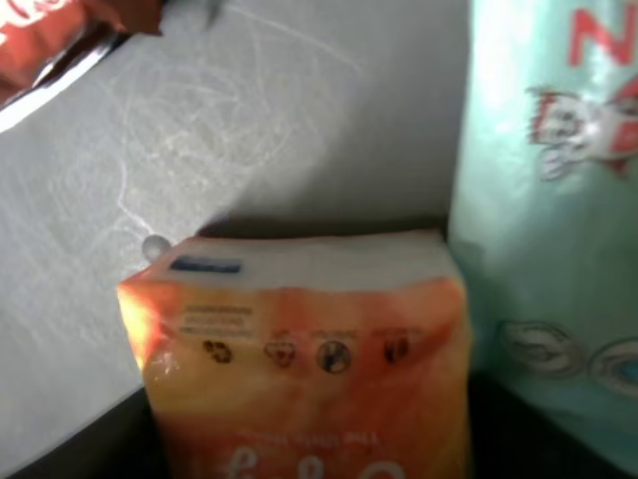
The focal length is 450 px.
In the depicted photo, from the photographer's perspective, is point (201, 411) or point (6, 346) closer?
point (201, 411)

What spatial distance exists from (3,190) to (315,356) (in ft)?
0.253

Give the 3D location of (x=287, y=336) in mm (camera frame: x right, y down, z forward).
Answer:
(-4, 14, 63)

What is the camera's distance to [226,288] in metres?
0.068

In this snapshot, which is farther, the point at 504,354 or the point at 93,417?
the point at 93,417

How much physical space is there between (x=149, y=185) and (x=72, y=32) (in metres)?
0.031

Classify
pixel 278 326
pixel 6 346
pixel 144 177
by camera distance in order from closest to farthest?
pixel 278 326 < pixel 144 177 < pixel 6 346

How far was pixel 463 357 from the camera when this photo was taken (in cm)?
6.6

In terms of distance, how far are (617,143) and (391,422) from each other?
0.051 metres

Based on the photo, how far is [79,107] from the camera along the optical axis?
0.084 meters

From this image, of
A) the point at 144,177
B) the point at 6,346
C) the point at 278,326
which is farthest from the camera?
the point at 6,346

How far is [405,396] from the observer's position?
6.4 centimetres

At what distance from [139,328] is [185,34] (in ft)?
0.162

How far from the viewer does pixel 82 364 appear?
10.7 cm

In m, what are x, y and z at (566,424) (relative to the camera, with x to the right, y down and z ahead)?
(0.043, 0.032, 0.078)

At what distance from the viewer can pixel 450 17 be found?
69 mm

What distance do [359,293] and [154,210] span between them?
0.048 m

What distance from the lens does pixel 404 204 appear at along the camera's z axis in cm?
8.0

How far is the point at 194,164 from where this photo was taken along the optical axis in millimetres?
85

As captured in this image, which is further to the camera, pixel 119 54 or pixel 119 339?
pixel 119 339

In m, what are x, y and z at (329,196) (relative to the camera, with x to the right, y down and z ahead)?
(0.002, -0.008, 0.082)

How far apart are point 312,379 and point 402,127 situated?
0.142 ft

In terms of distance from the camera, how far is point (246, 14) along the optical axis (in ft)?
0.241
